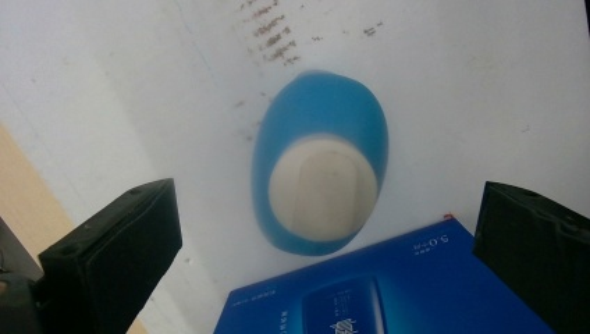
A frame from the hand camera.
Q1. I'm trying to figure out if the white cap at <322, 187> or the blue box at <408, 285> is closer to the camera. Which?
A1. white cap

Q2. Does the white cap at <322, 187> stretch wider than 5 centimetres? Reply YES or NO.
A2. NO

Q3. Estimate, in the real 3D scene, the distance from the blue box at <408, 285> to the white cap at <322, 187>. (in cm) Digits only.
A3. 19.5

